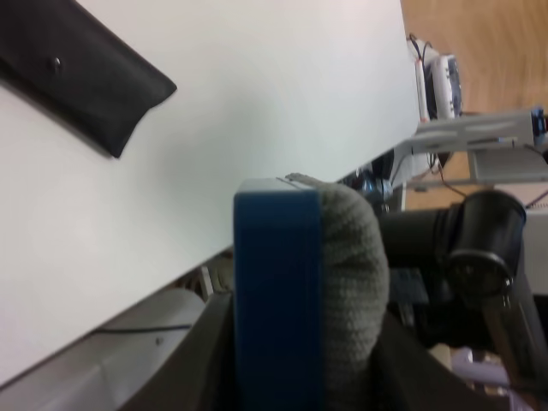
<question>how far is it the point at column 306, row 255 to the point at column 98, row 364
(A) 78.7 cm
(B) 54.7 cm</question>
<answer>(B)</answer>
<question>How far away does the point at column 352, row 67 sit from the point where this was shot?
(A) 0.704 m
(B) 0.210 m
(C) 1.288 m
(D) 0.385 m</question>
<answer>(A)</answer>
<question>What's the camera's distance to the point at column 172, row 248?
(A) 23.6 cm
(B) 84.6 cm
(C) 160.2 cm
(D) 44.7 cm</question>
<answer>(D)</answer>
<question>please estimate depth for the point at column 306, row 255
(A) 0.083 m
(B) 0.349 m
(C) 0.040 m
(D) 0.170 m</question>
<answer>(A)</answer>
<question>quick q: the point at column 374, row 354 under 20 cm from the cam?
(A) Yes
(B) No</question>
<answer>(A)</answer>
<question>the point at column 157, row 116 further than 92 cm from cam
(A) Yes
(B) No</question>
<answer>(B)</answer>
